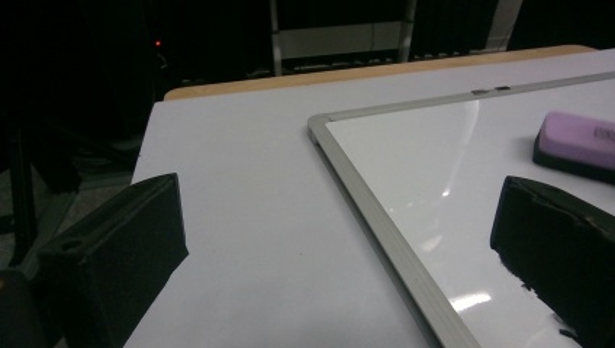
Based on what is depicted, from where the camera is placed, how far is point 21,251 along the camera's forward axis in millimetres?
1109

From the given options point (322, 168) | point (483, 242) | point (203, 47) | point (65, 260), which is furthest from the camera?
point (203, 47)

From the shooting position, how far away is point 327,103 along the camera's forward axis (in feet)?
1.267

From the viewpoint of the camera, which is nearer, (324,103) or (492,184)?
(492,184)

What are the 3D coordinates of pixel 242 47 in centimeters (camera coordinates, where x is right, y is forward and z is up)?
(-35.4, 171.5, 69.5)

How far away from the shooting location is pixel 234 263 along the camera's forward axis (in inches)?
7.91

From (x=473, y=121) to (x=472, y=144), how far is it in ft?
0.154

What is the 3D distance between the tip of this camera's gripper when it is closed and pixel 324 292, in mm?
92

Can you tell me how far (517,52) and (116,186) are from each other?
151.3cm

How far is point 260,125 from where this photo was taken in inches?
13.63

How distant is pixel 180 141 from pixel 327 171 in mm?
158

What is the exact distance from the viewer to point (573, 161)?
0.820 ft

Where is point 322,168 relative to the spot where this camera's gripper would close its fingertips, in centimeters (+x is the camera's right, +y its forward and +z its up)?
(0.4, 16.5, 1.2)

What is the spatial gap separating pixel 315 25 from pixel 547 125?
1.656m

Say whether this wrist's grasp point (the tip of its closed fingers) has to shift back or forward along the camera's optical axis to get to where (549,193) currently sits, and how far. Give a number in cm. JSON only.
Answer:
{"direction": "back", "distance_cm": 3.8}

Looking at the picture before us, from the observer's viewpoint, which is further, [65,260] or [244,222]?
[244,222]

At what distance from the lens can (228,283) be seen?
0.619 feet

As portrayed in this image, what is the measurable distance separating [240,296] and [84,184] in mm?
1554

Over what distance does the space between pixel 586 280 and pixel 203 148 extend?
29.9 centimetres

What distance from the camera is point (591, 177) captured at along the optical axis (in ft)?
0.813

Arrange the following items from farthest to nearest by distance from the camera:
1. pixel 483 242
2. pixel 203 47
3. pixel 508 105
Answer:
pixel 203 47
pixel 508 105
pixel 483 242

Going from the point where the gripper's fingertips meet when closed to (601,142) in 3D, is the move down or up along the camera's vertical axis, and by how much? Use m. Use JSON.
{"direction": "up", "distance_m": 0.031}

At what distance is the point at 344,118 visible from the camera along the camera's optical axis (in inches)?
13.03

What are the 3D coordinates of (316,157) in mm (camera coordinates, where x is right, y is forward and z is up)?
(9, 294, 16)

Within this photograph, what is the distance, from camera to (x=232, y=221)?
23.1 cm

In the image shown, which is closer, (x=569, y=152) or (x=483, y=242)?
(x=483, y=242)

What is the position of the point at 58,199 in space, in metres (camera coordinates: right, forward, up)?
(-1.061, 1.330, -0.107)
